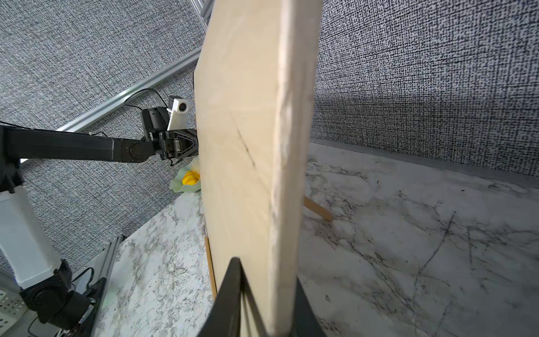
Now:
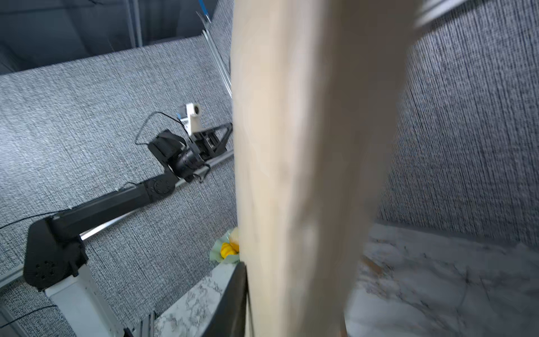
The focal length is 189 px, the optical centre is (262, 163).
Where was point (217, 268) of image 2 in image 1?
[180, 197]
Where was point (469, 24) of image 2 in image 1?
out of view
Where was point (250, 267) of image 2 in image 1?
moved
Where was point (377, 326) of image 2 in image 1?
[312, 276]
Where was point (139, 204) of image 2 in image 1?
moved
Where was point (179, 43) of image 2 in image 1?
out of view
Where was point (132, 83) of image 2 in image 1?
out of view
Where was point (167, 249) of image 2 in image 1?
[122, 178]
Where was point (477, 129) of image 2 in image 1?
out of view
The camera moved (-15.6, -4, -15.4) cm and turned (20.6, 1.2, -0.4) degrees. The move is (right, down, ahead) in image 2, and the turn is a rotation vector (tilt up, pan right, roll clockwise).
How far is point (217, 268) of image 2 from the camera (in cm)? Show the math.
Match in image 1: (180, 197)
Lens distortion: small, but non-square pixels can throw off triangulation
Depth: about 83.2 cm
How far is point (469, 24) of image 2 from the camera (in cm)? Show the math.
Match in image 1: out of view, so can't triangulate
Depth: about 30.6 cm
